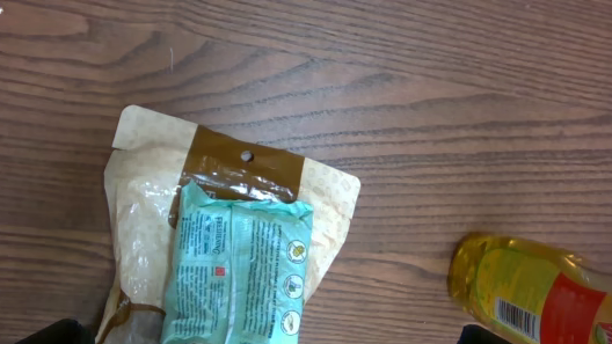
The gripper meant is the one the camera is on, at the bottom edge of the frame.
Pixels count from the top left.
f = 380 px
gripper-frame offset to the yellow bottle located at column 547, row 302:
right by 6.2in, then down by 2.7in, then forward by 3.8in
